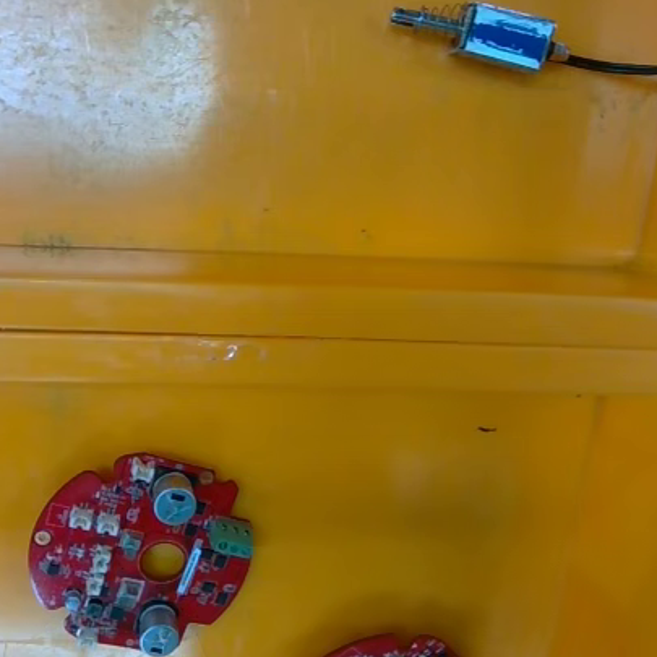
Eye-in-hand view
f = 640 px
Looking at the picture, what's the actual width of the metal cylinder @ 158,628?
1.5 cm
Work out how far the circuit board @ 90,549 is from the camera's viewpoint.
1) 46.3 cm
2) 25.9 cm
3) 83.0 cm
2
